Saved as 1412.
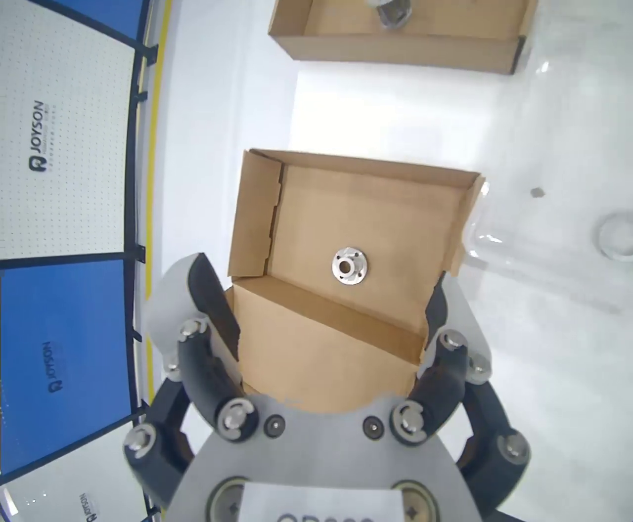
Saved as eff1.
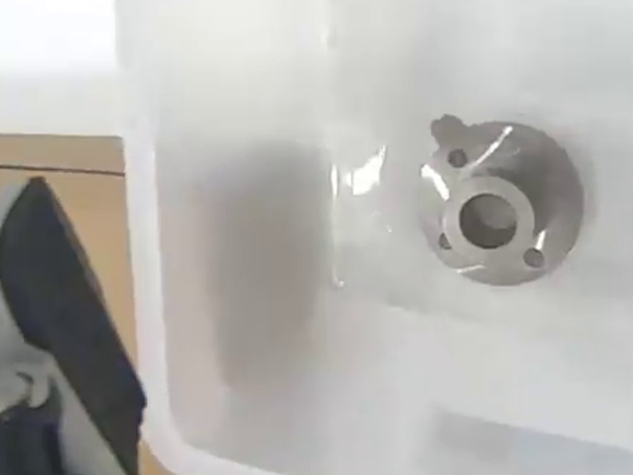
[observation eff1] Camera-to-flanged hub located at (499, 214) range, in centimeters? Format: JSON {"result_cm": 21.5}
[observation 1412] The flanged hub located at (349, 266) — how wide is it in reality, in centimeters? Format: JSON {"result_cm": 4.9}
